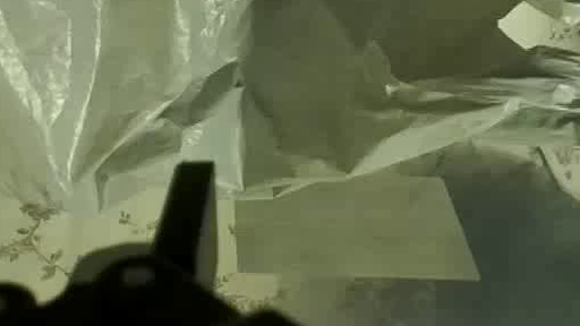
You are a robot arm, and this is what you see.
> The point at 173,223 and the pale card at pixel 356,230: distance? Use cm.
I'd say 45.9 cm.
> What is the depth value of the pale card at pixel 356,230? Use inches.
Close to 23.1 in.
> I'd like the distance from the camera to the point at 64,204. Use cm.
Roughly 44.5 cm from the viewpoint.
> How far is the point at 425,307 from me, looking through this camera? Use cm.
Maybe 55.1 cm.
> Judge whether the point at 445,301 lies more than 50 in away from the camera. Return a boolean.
false
